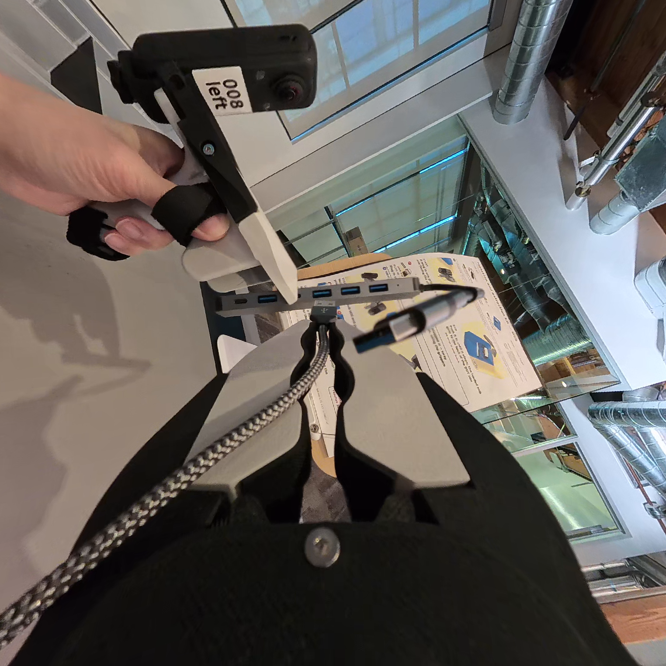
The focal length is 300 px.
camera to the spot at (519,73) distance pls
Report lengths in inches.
about 98.5 in
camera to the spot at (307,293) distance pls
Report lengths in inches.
about 7.7 in
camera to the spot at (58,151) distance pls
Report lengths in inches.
about 5.8 in
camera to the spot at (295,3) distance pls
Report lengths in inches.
about 88.4 in
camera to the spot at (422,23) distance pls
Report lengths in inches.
about 103.7 in
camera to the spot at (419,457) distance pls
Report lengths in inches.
about 2.7 in
